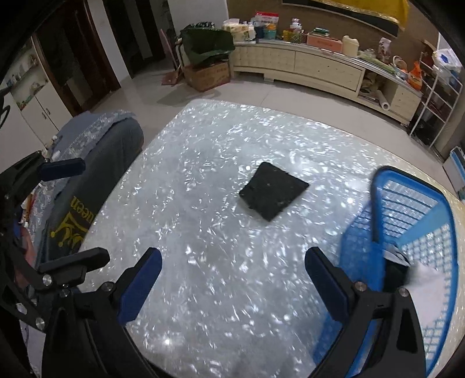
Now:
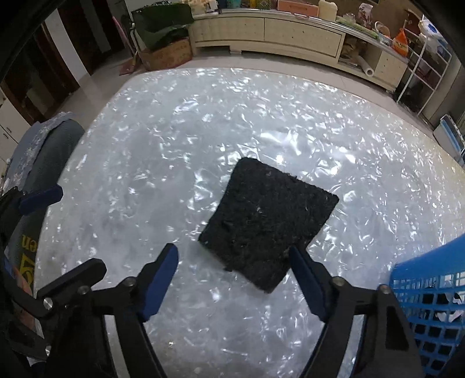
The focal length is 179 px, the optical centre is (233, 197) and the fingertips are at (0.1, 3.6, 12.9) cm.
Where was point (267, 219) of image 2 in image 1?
[271, 188]
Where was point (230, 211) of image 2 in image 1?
[255, 183]
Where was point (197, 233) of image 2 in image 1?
[237, 193]
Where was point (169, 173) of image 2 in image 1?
[224, 164]
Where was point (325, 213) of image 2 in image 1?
[301, 190]
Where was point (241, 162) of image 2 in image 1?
[262, 163]
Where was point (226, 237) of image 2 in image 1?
[252, 193]
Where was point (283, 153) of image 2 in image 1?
[285, 162]
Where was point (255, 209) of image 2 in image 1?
[267, 184]
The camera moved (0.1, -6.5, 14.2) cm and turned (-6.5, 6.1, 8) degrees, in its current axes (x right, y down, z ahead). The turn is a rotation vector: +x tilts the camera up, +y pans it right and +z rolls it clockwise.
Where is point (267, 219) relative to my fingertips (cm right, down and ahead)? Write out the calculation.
Same point in image 1: (271, 188)
Lens distortion: small
Corrected for the turn = (271, 188) rotated by (6.5, -6.1, -8) degrees = (249, 164)
Shift in y = 164 - 219 = -55 px
Pixels from centre = 164 - 197 = -33 px
Depth = (focal length · move down - pixels from centre · move ahead) / shift = (179 · (-6.5) - (-33) · 14.2) / (-55) = (-1163.5 - (-468.6)) / (-55) = -694.9 / (-55) = 12.6 cm
Right of the camera = (x - centre x) · depth / focal length = (267 - 233) · 12.6 / 179 = 2.4 cm
Down from the camera = (y - centre y) · depth / focal length = (219 - 197) · 12.6 / 179 = 1.5 cm
Offset = (right, down, depth) - fingertips = (2.4, 1.5, 12.6) - (0.1, 3.6, 12.9) = (2.3, -2.1, -0.3) cm
Between the fingers? no
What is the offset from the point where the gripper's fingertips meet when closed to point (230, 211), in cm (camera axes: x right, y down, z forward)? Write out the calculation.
Same point in image 1: (255, 183)
Lens distortion: small
Corrected for the turn = (255, 183) rotated by (6.5, -6.1, -8) degrees = (232, 161)
Shift in y = 161 - 211 = -50 px
Pixels from centre = 161 - 197 = -36 px
Depth = (focal length · move down - pixels from centre · move ahead) / shift = (179 · (-6.5) - (-36) · 14.2) / (-50) = (-1163.5 - (-511.2)) / (-50) = -652.3 / (-50) = 13.0 cm
Right of the camera = (x - centre x) · depth / focal length = (230 - 233) · 13.0 / 179 = -0.2 cm
Down from the camera = (y - centre y) · depth / focal length = (211 - 197) · 13.0 / 179 = 1.0 cm
Offset = (right, down, depth) - fingertips = (-0.2, 1.0, 13.0) - (0.1, 3.6, 12.9) = (-0.3, -2.6, 0.1) cm
Between the fingers? no
